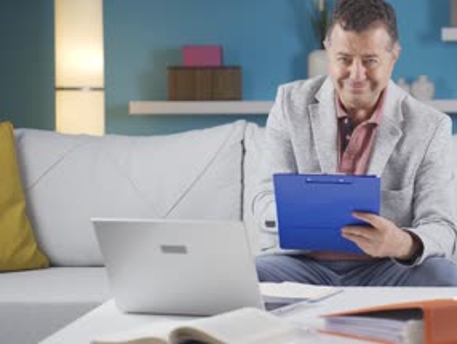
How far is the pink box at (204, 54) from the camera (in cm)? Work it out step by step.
Endpoints: (181, 55), (222, 55)
Actual size ≈ 18.8 cm
Size in pixels = 222 − 181 = 41 px
Focal length ≈ 1100 px
Distance = focal length × actual size / size in pixels = 1100 × 18.8 / 41 = 504.4 cm
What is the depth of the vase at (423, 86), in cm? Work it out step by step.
Endpoints: (422, 74), (422, 100)
Actual size ≈ 11.6 cm
Size in pixels = 100 − 74 = 26 px
Distance = focal length × actual size / size in pixels = 1100 × 11.6 / 26 = 490.8 cm
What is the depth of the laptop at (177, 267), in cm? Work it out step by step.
Endpoints: (104, 267), (255, 268)
Actual size ≈ 24.5 cm
Size in pixels = √((255 − 104)² + (268 − 267)²) = 151 px
Distance = focal length × actual size / size in pixels = 1100 × 24.5 / 151 = 178.5 cm
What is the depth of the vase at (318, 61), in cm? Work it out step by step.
Endpoints: (316, 49), (316, 76)
Actual size ≈ 12.2 cm
Size in pixels = 76 − 49 = 27 px
Distance = focal length × actual size / size in pixels = 1100 × 12.2 / 27 = 497.0 cm
